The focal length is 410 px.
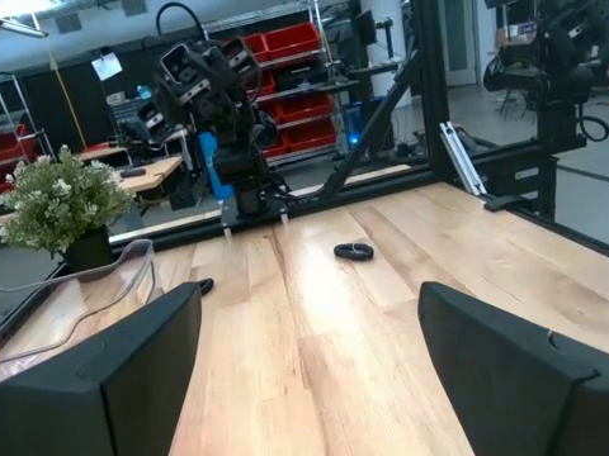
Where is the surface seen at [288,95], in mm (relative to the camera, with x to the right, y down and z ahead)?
(-141, -1133, 3517)

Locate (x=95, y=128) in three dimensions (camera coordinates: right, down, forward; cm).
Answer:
(-198.6, -94.8, 377.0)

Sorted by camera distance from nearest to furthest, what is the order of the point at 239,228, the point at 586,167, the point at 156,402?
1. the point at 156,402
2. the point at 239,228
3. the point at 586,167

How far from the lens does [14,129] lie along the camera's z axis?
3389mm

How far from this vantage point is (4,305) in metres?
0.610

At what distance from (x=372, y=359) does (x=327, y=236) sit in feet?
0.997

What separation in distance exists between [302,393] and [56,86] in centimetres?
428.2

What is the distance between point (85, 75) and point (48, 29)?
21.71 inches

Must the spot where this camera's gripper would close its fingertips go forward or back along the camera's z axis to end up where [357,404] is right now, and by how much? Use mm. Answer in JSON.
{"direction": "forward", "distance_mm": 217}

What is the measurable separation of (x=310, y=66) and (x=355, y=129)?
2.318 ft

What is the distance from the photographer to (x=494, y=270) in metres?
0.471

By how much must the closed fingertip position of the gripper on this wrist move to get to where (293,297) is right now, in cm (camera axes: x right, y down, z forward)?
(-1.6, 6.4, 39.1)

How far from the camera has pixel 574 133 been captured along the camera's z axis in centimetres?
79.2

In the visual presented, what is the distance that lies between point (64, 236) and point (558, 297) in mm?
643

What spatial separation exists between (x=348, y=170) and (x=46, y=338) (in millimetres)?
555

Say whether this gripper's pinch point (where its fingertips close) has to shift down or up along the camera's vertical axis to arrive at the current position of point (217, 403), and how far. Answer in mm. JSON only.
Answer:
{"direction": "down", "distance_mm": 134}

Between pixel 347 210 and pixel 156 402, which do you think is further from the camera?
pixel 347 210

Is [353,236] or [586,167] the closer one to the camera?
[353,236]

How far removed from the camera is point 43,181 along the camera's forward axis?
59.5 cm

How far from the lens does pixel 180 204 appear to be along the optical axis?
230.3 centimetres

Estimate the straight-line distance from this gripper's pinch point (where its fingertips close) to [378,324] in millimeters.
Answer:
325

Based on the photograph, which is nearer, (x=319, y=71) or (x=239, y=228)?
(x=239, y=228)

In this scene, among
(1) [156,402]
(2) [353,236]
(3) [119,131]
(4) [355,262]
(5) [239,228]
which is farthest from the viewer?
(3) [119,131]

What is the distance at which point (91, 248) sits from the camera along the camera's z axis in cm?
64.6

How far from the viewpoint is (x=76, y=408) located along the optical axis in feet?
0.163

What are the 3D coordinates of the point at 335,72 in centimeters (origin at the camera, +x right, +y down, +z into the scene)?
(27.0, -137.9, 367.6)

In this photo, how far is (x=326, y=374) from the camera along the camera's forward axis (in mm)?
363
